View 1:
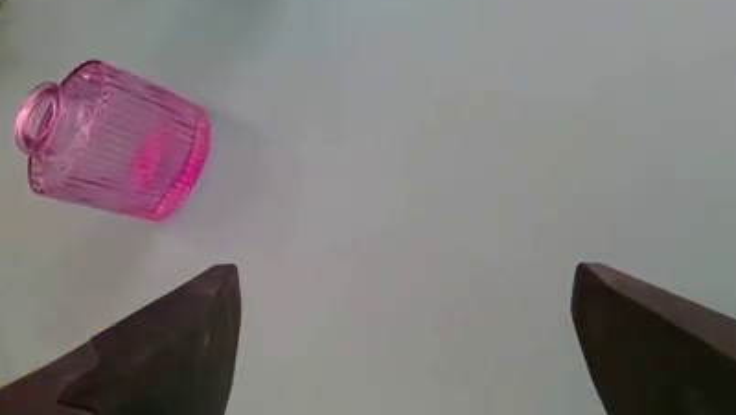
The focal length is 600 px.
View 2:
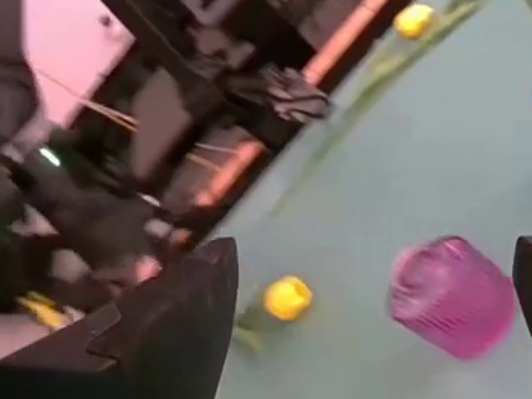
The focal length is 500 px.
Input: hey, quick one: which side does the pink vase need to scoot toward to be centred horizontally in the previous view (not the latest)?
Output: Right
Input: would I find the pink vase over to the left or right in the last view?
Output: Right
